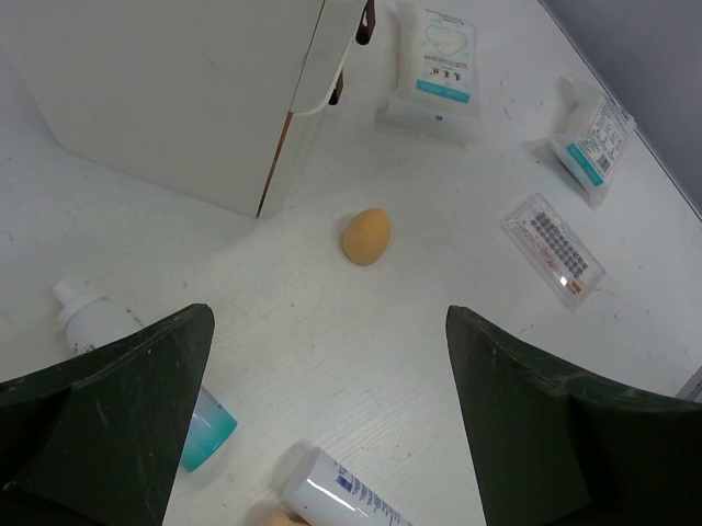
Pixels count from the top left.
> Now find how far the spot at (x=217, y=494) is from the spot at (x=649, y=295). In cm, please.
It's about 50 cm.
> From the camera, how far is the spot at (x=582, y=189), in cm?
About 52 cm.
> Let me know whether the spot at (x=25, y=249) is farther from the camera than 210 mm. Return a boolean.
True
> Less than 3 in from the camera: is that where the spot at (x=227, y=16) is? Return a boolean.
False
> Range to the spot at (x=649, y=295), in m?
It's about 0.50 m away.
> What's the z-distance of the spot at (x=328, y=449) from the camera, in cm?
Roughly 34 cm from the viewpoint.
